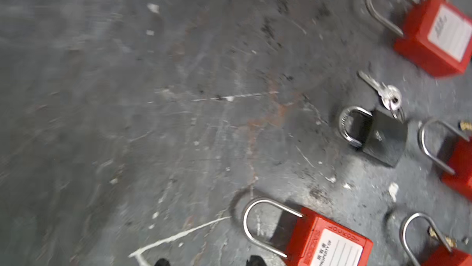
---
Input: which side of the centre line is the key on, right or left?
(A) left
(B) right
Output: B
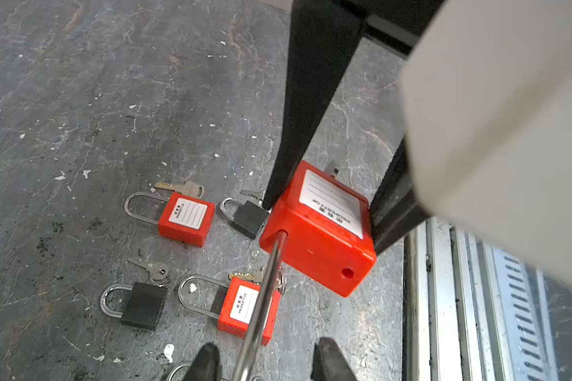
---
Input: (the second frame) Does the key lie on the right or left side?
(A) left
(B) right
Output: A
